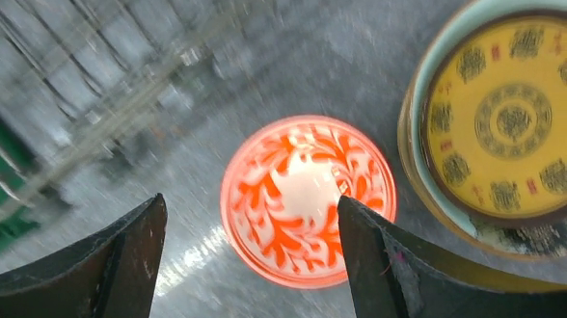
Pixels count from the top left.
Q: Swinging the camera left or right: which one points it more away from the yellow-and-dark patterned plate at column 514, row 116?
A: left
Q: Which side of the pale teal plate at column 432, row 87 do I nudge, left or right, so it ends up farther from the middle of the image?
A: left
